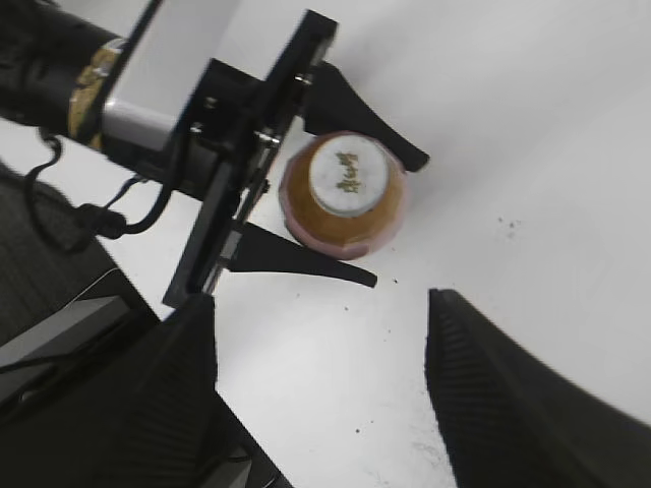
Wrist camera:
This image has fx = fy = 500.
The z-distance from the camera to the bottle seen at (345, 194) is 0.177 m.
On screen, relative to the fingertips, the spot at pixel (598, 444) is lower.
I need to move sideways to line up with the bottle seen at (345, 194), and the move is 0.009 m right.
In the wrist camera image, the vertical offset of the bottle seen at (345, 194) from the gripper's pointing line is 0.010 m up.
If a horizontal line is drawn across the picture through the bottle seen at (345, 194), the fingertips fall below it.
